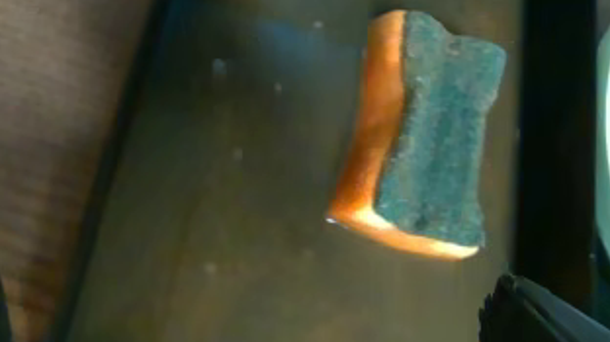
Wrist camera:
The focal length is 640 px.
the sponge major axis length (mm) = 88
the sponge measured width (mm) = 49
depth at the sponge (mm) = 232
